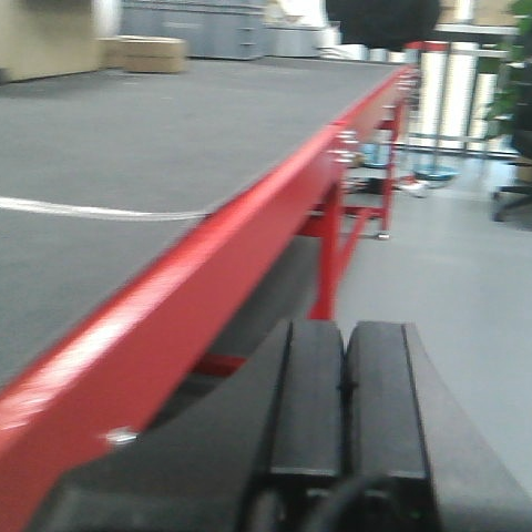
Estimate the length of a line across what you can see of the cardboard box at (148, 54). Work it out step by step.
Actual span ≈ 18.0 cm
Edge pixels: (122, 54), (186, 54)
Span in pixels = 186 - 122 = 64 px
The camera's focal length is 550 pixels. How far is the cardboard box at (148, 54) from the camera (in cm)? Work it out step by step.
Depth = focal length * actual span / span in pixels = 550 * 18.0 / 64 = 154.7 cm
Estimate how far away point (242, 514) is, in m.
0.063
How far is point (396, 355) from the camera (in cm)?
10.6
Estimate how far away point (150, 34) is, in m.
2.087
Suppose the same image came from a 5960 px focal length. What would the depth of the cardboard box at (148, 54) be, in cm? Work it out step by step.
Depth = focal length * actual span / span in pixels = 5960 * 18.0 / 64 = 1676.2 cm
